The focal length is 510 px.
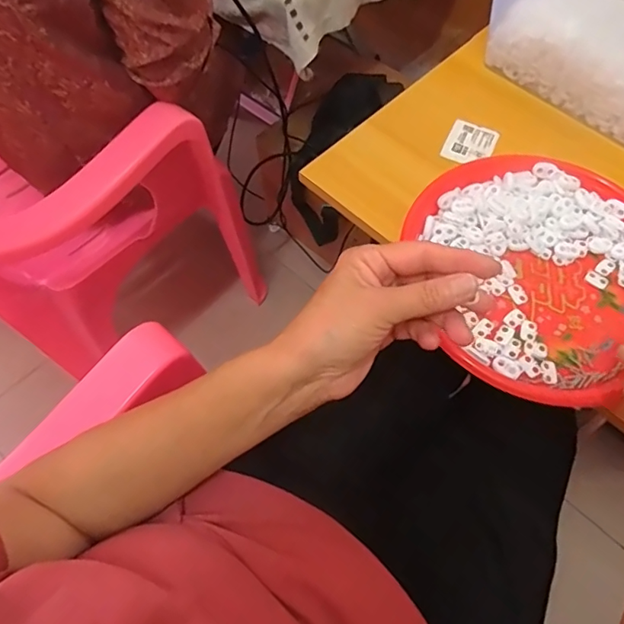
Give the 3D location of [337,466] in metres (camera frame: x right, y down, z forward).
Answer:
(0.025, 0.147, 0.491)

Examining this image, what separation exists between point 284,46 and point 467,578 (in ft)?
2.174

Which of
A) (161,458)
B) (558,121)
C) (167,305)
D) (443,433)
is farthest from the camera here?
(167,305)

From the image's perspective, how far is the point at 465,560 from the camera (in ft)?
1.467

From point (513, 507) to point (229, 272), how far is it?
720mm

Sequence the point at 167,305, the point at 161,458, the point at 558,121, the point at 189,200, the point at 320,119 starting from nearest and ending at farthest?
the point at 161,458
the point at 558,121
the point at 189,200
the point at 320,119
the point at 167,305

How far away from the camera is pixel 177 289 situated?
40.55 inches

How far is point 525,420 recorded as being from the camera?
470 millimetres

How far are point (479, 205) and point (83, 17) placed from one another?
0.397 metres

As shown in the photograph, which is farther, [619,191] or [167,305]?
[167,305]

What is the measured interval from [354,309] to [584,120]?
0.412 meters

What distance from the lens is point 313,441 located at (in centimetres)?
49.5

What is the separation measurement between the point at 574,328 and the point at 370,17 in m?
0.950

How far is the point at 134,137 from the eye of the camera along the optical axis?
20.93 inches

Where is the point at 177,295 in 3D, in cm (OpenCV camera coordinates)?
(-27.3, -3.5, 103.3)

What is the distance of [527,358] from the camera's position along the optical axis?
1.364ft

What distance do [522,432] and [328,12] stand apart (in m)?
0.590

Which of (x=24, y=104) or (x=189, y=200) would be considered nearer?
(x=24, y=104)

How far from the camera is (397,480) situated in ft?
1.588

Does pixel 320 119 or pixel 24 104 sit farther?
pixel 320 119

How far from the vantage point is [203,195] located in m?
0.679

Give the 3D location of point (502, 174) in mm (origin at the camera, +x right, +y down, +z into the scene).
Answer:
(185, -133, 481)

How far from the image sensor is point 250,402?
0.309 metres
